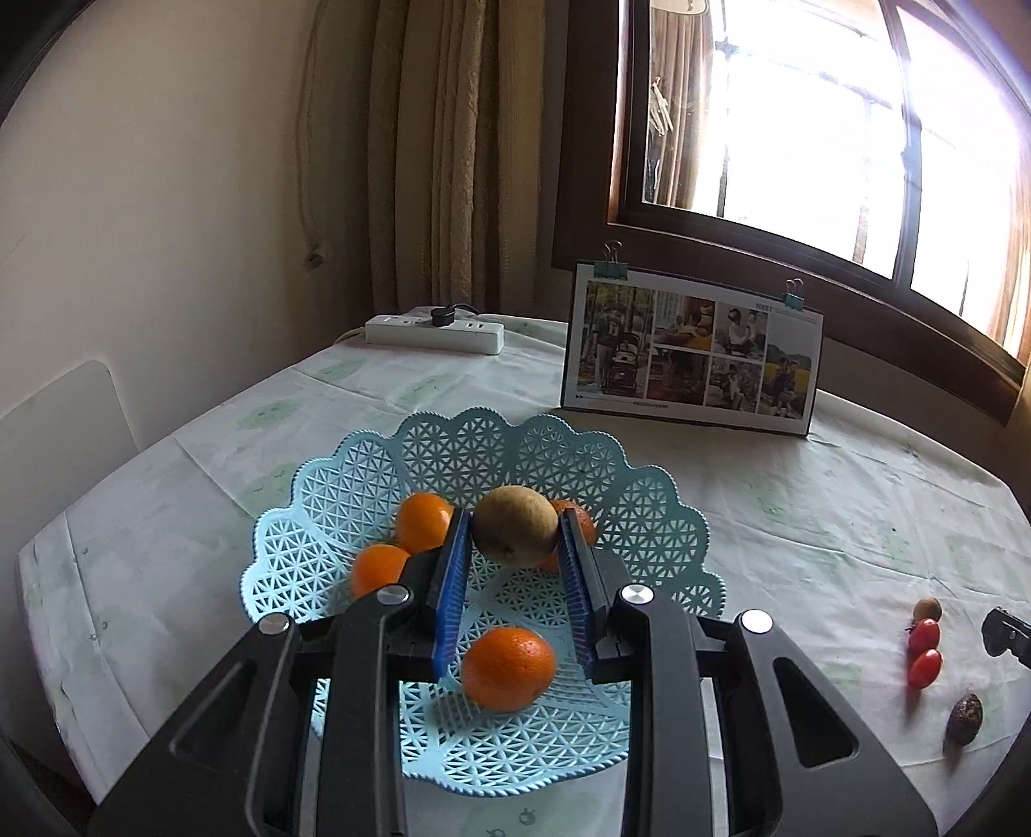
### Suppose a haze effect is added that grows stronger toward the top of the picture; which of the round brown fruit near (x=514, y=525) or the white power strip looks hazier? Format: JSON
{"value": "the white power strip"}

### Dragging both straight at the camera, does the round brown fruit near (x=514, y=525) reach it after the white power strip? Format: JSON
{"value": "no"}

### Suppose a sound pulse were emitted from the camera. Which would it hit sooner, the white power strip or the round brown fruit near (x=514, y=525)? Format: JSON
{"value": "the round brown fruit"}

